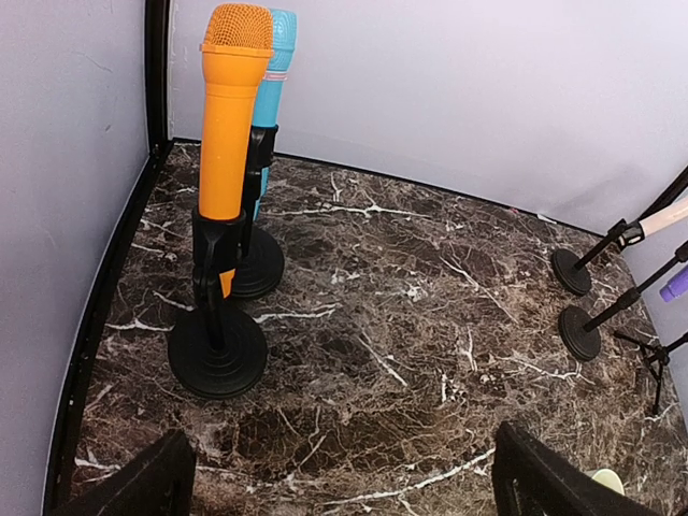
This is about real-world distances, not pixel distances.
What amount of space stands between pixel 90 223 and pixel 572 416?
2.447 ft

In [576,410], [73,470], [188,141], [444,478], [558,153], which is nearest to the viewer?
[73,470]

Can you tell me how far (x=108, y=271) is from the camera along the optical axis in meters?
0.449

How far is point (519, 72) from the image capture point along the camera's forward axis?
51.2cm

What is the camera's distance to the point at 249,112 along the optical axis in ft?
0.765

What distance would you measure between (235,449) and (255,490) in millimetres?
47

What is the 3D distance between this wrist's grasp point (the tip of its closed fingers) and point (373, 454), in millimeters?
322

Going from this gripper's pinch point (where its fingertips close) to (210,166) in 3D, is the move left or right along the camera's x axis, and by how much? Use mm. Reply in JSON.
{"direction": "left", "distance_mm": 90}

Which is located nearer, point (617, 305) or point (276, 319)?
point (276, 319)

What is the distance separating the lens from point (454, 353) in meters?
0.477

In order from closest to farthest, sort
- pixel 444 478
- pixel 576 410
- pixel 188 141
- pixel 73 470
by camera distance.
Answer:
1. pixel 73 470
2. pixel 444 478
3. pixel 576 410
4. pixel 188 141

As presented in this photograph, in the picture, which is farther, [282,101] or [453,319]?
[282,101]

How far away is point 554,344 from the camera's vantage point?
535 mm

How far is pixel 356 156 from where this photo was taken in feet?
2.158

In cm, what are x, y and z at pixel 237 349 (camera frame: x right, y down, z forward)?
(-10.6, 9.7, 38.2)

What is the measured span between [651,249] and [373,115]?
0.860 m

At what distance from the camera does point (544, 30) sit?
0.446 m

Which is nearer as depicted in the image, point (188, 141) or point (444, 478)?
point (444, 478)

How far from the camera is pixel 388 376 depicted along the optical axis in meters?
0.431

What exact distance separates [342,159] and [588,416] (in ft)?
2.051

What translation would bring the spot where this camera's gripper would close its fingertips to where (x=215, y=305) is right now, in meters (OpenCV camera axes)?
(-0.104, -0.015, 0.208)

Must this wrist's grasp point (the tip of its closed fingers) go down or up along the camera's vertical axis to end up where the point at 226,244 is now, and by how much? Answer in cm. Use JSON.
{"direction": "up", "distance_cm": 6.6}

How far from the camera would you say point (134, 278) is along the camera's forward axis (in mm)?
412

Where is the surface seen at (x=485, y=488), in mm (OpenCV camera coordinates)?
(184, 280, 367)

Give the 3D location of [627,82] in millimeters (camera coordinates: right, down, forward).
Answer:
(559, -340, 494)

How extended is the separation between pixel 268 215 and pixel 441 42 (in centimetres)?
37.7

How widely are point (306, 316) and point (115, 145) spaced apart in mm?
357
